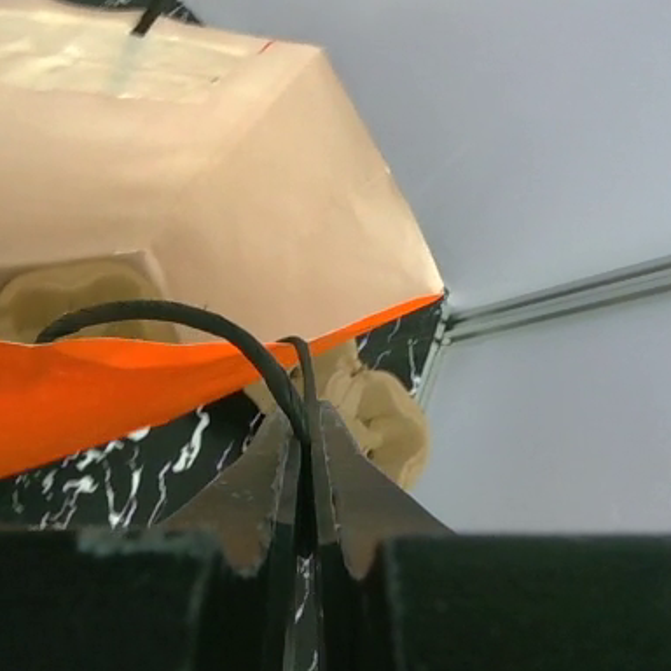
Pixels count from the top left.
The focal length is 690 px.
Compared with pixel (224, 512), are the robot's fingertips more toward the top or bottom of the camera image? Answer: top
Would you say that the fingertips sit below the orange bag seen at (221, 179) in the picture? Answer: yes
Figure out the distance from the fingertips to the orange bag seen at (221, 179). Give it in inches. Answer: approximately 9 inches
